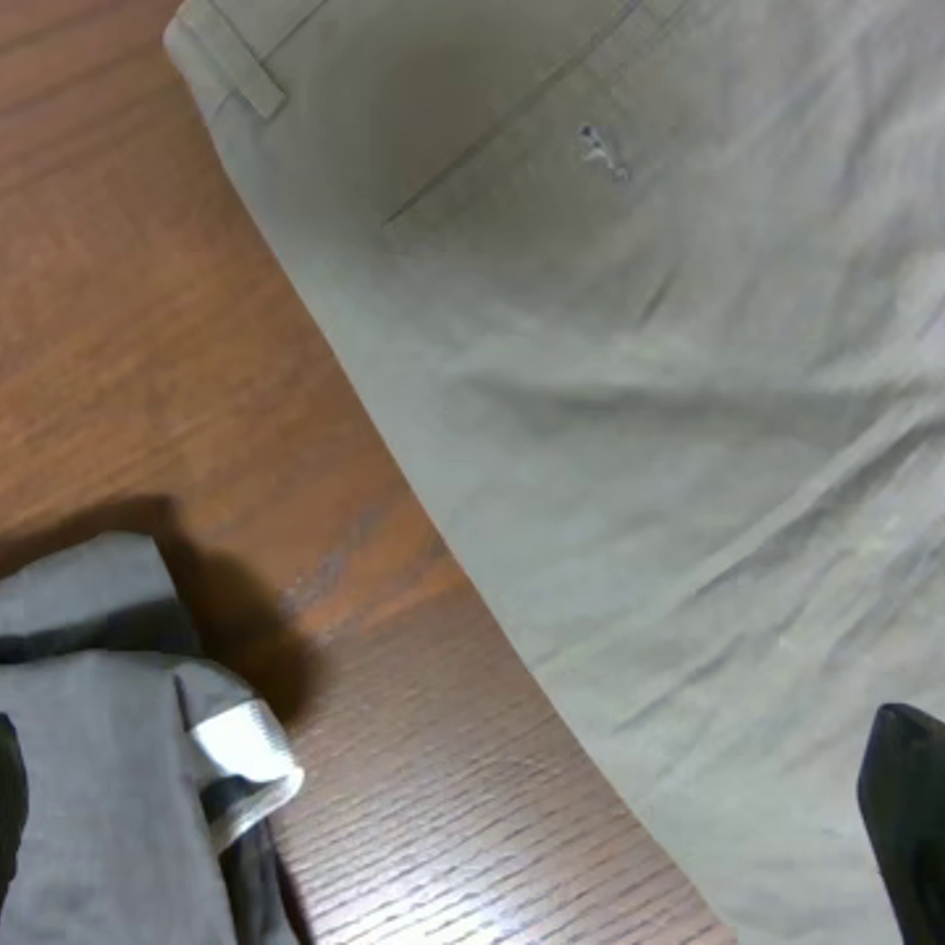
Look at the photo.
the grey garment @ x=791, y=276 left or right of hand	Right
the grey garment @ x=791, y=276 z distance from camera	251 millimeters
